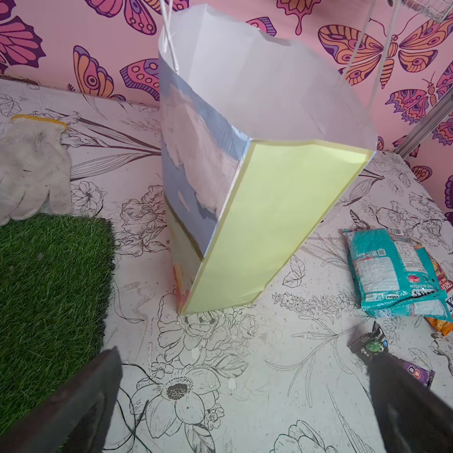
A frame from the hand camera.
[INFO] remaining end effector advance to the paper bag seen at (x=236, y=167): 11.6 centimetres.
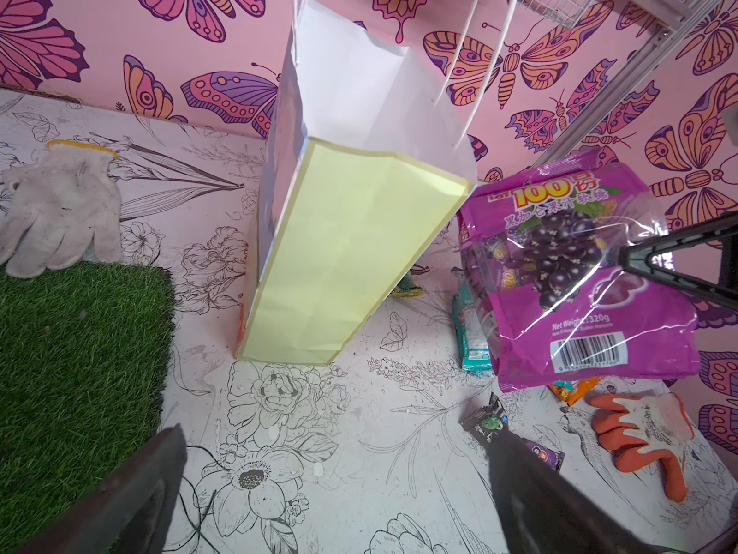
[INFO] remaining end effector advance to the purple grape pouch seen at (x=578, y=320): 13.2 centimetres.
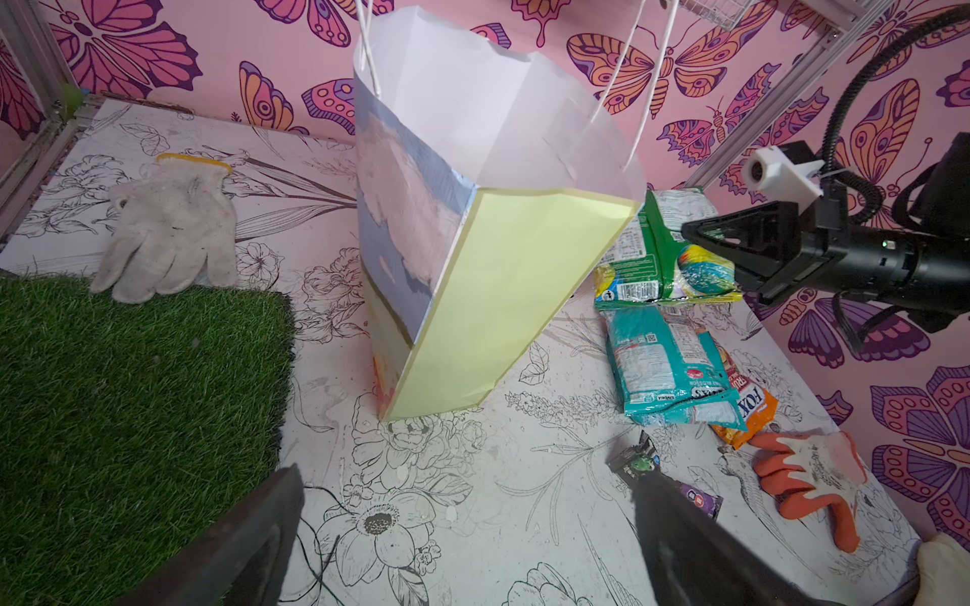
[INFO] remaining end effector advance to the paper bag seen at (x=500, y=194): 11.2 centimetres.
